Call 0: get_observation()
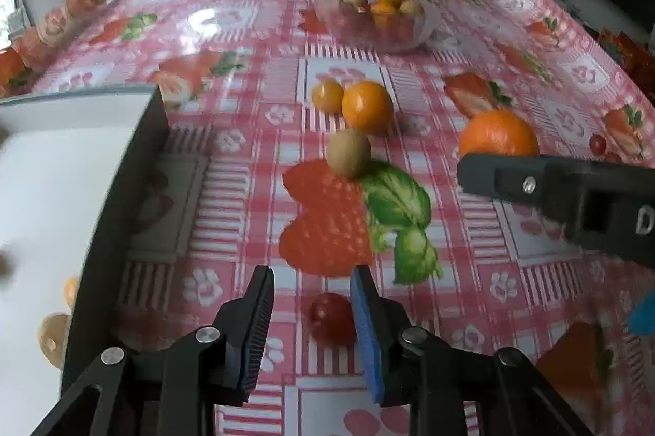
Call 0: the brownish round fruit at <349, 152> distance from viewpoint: 16.9 centimetres.
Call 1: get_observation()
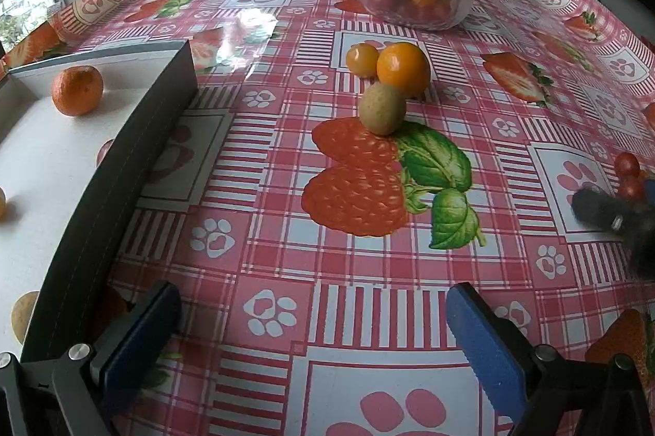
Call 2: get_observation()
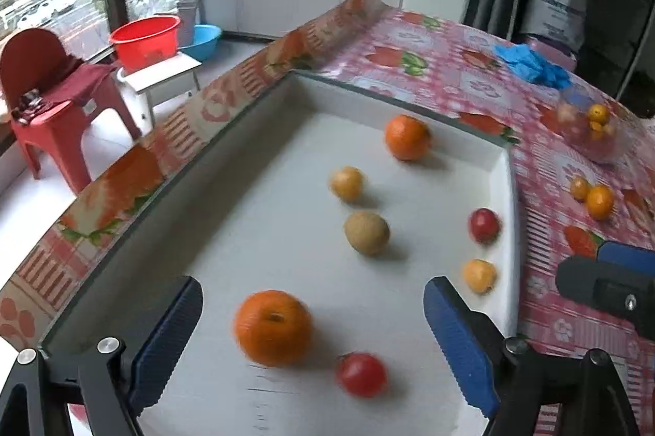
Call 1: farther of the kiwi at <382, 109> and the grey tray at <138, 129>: The kiwi.
